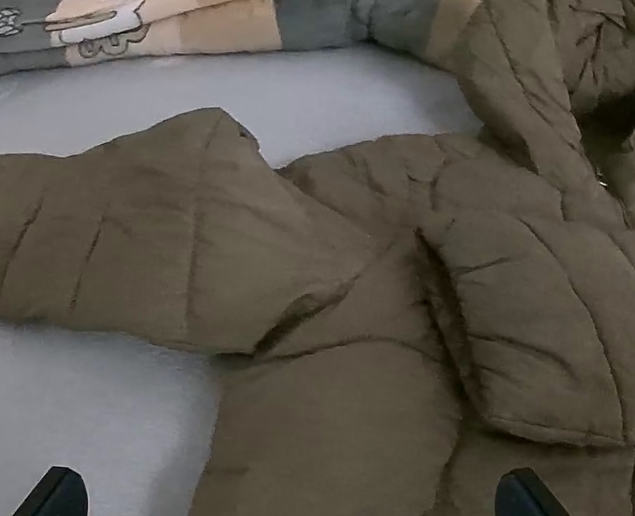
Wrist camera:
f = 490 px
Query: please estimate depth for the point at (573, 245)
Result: In camera coordinates, the point at (573, 245) has a depth of 21.2 centimeters.
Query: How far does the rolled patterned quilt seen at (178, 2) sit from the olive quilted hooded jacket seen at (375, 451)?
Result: The segment joining the olive quilted hooded jacket seen at (375, 451) and the rolled patterned quilt seen at (178, 2) has a length of 52.9 centimeters.
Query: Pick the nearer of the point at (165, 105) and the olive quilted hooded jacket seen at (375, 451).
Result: Looking at the point at (165, 105) and the olive quilted hooded jacket seen at (375, 451), the camera sits closer to the olive quilted hooded jacket seen at (375, 451).
